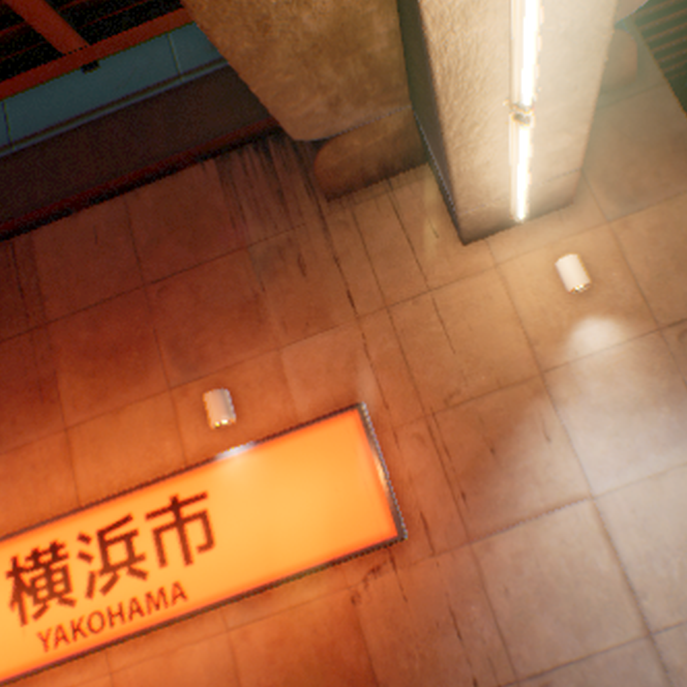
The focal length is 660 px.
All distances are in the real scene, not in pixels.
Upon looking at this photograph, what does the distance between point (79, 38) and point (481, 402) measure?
20.1 feet

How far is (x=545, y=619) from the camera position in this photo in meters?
7.30

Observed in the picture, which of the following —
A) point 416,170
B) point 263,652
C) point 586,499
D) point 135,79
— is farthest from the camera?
point 135,79

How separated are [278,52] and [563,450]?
5269 mm

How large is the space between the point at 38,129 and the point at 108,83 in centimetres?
128

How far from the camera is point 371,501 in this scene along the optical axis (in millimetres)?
7826

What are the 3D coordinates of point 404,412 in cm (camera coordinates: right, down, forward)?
(78, 83, 814)

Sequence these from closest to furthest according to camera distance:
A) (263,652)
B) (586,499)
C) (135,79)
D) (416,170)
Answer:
(586,499) < (263,652) < (416,170) < (135,79)

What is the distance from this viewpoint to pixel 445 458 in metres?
7.91

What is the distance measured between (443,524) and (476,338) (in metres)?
2.25

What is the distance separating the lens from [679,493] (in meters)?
7.21

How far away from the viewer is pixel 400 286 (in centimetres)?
849

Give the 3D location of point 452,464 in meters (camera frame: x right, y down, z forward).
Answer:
(1.32, 1.42, 7.88)

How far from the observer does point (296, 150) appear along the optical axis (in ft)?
30.4

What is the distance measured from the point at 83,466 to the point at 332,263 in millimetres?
4131

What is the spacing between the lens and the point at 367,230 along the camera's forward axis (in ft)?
28.8

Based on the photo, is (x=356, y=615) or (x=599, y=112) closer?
(x=356, y=615)

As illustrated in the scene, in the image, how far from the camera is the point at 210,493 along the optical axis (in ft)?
27.3

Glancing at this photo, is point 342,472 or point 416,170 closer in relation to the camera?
point 342,472

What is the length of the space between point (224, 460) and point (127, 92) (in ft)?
19.2

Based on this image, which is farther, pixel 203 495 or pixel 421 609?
pixel 203 495

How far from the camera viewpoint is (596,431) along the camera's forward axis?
755 cm

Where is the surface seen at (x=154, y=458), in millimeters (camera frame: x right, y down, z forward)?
(-2359, 1435, 8796)
